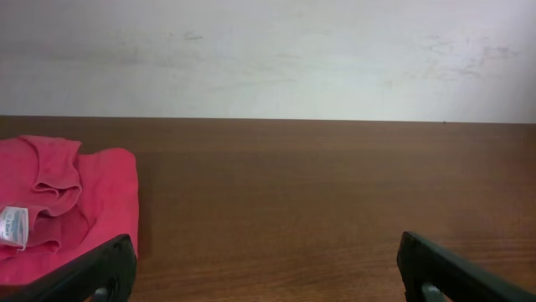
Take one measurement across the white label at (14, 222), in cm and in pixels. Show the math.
Actual size ≈ 3.6 cm
Edges: (14, 207), (14, 246)
Apparent size = 246 − 207 = 39 px
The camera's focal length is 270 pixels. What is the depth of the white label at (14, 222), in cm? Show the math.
Distance from the camera = focal length × actual size ÷ apparent size = 270 × 3.6 ÷ 39 = 24.9 cm
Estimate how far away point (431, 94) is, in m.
0.677
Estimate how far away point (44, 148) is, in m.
0.338
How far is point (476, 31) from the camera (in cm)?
61.2
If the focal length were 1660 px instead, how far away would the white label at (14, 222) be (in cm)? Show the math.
Distance from the camera = focal length × actual size ÷ apparent size = 1660 × 3.6 ÷ 39 = 153.2 cm
